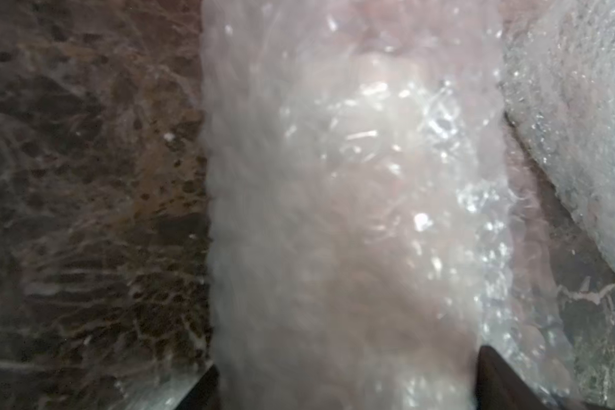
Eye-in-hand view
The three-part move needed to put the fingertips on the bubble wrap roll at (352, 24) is one millimetre left, eighty millimetres up and eleven millimetres forward.
